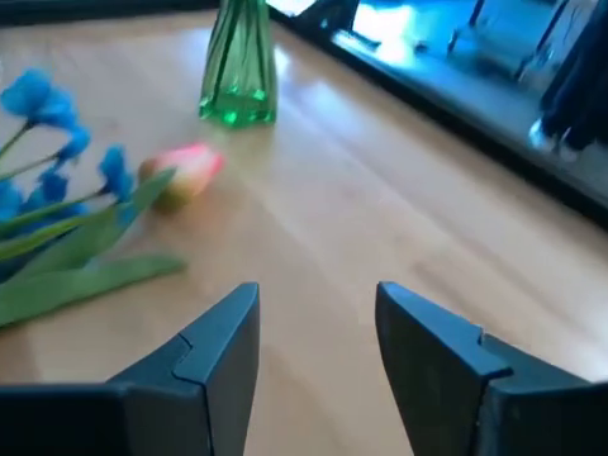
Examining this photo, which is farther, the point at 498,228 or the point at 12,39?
the point at 12,39

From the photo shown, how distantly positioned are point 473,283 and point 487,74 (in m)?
3.02

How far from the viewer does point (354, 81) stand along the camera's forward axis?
395 millimetres

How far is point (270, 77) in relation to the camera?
0.979 ft

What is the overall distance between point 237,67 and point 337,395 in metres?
0.23

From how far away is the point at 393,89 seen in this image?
0.38m

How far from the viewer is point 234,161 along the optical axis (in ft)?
0.90

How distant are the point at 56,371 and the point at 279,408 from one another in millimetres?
89

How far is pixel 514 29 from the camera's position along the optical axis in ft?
9.54

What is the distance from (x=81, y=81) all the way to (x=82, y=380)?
0.26 metres

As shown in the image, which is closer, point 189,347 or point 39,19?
point 189,347

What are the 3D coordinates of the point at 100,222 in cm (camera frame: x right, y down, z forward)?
(-9.2, -0.3, 18.2)

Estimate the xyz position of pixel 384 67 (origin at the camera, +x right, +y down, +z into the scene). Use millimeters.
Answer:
(76, -152, 394)

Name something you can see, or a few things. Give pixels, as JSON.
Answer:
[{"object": "green glass vase", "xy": [237, 70]}]

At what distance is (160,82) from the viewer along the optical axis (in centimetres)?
33.6

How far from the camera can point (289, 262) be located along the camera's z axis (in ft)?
0.71

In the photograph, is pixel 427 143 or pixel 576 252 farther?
pixel 427 143

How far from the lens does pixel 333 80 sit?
1.282 ft
